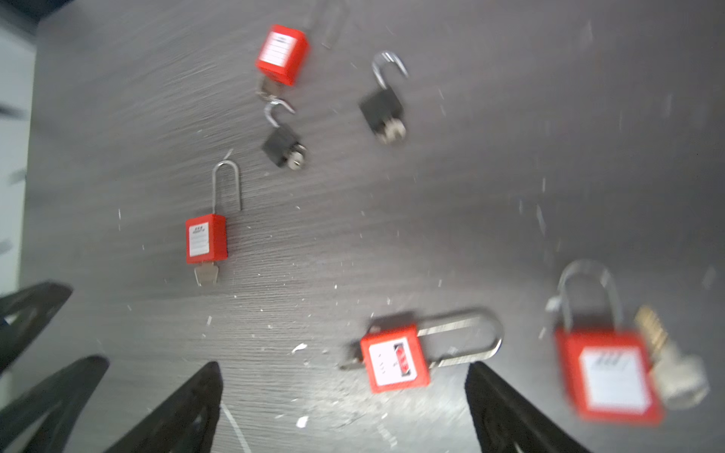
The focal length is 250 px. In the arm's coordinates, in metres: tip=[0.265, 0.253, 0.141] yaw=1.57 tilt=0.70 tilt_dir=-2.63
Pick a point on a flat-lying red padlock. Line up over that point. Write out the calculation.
Flat-lying red padlock: pixel (394, 361)
Going straight down, the gripper lands at: (402, 311)
Offset right in the image ≈ -0.004 m
Offset up in the image ≈ -0.032 m
Image right, in the arm's axes = (cos(yaw), sin(yaw)) = (cos(1.57), sin(1.57)) = (0.001, 1.000)
Image up, in the arm's axes = (-sin(yaw), cos(yaw)) = (-1.000, 0.001)
Move = offset right × image right + offset up × image up = -0.004 × (0.001, 1.000) + (-0.032) × (-1.000, 0.001) = (0.032, -0.004) m
Goal = tip + move = (0.265, 0.253) + (0.032, -0.004) = (0.297, 0.249) m
Length of the move = √(0.032² + (-0.004)²) = 0.032 m
Lined up before moving (within 0.02 m)? 0.032 ≥ 0.02, so no
